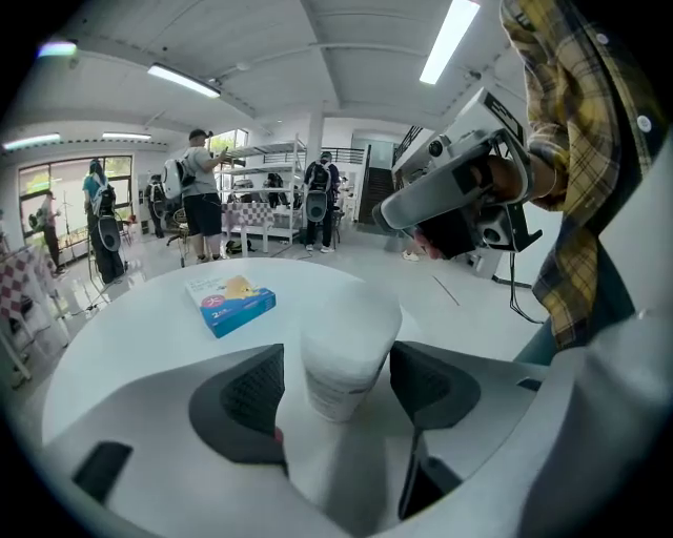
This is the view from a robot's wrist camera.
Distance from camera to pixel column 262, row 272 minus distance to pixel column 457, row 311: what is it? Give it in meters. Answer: -1.04 m.
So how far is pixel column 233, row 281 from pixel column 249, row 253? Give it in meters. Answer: Just about 2.37 m.
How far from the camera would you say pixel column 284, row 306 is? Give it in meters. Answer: 0.22 m or so.
